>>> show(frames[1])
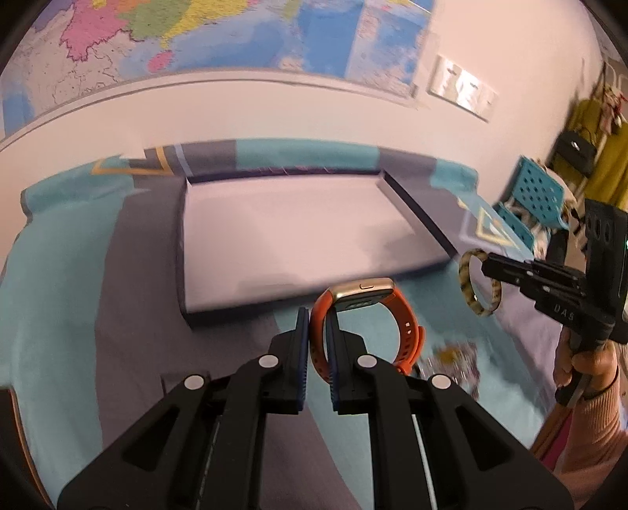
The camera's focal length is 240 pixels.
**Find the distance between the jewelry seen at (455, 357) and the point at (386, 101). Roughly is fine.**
41 cm

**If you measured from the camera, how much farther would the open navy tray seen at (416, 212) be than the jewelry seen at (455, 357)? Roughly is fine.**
13 cm

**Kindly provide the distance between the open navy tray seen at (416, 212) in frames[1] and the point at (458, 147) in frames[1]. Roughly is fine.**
34 cm

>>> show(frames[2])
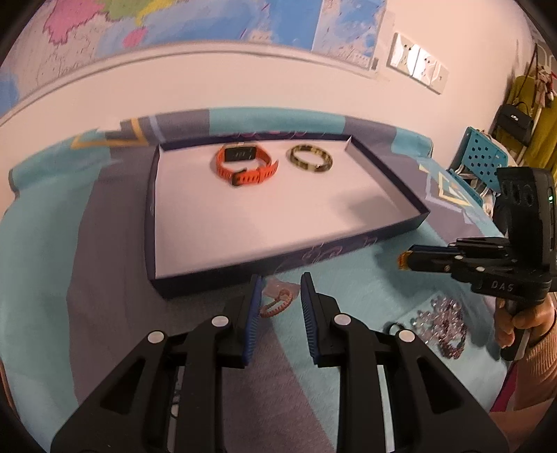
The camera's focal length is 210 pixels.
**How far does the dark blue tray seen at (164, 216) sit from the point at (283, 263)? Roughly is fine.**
12 cm

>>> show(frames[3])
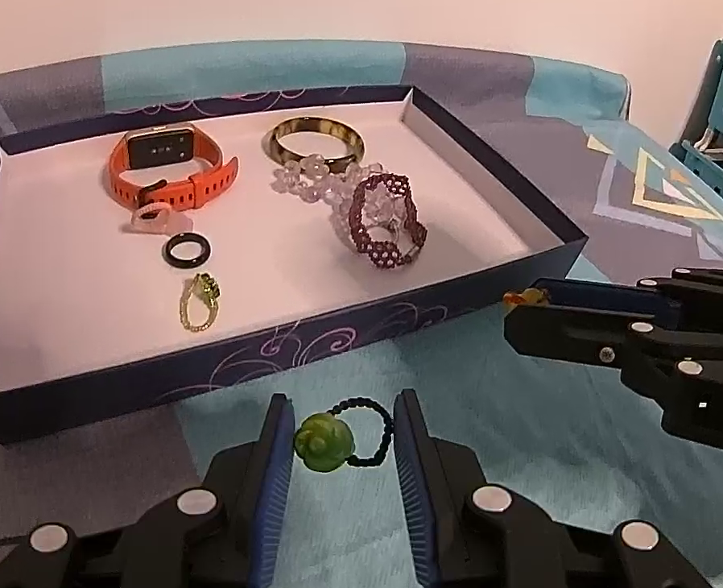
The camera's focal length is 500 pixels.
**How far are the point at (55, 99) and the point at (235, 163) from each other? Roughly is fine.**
16 cm

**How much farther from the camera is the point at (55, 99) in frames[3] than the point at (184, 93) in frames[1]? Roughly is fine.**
4 cm

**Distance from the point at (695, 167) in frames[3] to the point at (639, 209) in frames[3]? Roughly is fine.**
59 cm

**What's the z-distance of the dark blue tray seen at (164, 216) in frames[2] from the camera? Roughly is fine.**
18 cm

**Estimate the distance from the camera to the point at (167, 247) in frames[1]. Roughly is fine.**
22 cm

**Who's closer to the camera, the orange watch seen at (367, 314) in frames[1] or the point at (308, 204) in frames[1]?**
The orange watch seen at (367, 314) in frames[1]

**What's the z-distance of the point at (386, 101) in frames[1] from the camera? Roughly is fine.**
35 cm

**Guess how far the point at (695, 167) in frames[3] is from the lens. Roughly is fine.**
76 cm

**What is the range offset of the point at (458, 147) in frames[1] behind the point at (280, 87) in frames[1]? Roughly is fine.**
19 cm

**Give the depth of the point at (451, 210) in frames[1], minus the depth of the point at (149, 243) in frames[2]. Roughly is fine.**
26 cm

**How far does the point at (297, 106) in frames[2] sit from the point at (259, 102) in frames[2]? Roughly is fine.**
7 cm

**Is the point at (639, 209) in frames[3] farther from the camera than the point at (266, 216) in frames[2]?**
Yes

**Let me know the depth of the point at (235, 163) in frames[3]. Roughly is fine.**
26 cm

